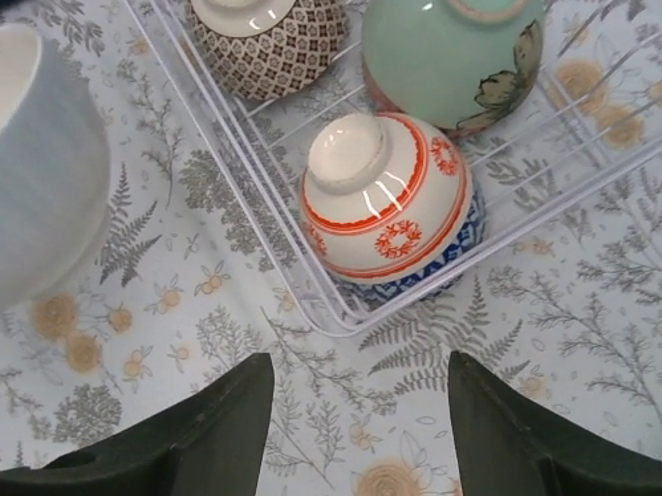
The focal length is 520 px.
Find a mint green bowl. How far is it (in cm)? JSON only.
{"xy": [450, 41], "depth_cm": 29.0}
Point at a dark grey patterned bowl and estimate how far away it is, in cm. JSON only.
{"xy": [264, 27], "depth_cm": 32.7}
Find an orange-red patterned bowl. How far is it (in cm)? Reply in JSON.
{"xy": [384, 206], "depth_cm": 28.6}
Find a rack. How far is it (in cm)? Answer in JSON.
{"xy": [272, 259], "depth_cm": 36.9}
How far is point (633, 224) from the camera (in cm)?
35.4
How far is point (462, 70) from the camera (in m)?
0.298
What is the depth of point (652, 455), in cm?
33.7
